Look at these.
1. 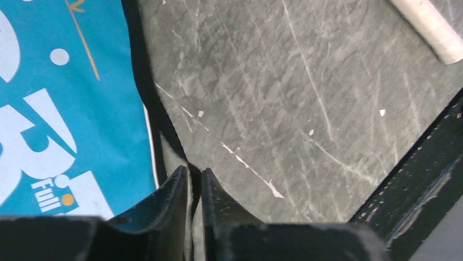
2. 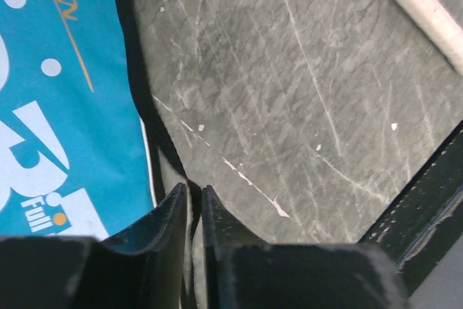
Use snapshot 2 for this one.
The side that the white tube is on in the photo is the right.
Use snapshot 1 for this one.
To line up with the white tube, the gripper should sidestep right.
